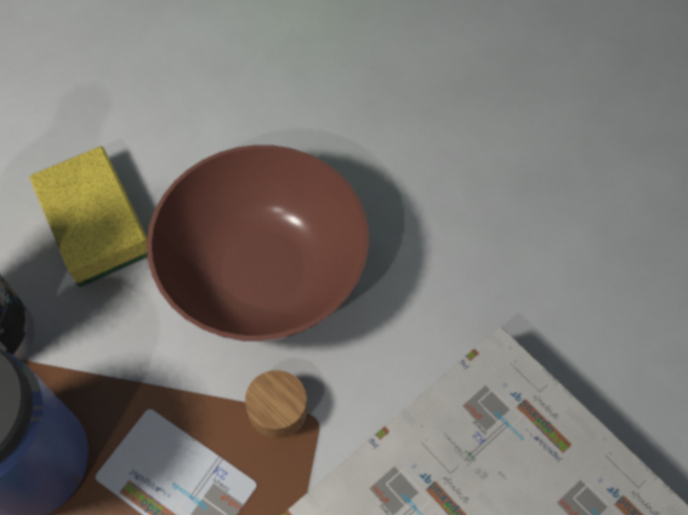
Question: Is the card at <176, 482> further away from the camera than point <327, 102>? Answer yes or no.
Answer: No.

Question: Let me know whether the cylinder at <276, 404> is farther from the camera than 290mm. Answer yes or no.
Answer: Yes.

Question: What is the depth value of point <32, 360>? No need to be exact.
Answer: 549mm.

